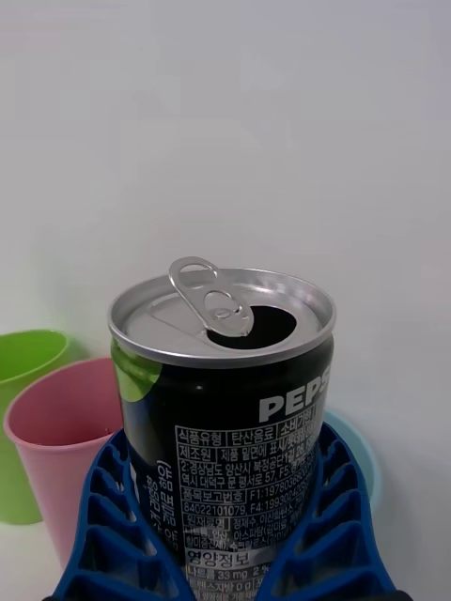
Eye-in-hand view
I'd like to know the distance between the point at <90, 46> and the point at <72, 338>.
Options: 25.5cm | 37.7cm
37.7cm
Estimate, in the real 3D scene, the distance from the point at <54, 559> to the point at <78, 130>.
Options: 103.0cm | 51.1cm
51.1cm
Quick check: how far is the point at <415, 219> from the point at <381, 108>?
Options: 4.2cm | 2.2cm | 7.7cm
7.7cm
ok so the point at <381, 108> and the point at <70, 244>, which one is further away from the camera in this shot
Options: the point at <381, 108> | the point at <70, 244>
the point at <70, 244>
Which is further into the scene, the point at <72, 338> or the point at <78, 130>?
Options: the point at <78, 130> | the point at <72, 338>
the point at <72, 338>
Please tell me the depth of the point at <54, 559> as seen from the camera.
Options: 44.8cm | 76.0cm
44.8cm
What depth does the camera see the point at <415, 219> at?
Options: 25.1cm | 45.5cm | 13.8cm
25.1cm
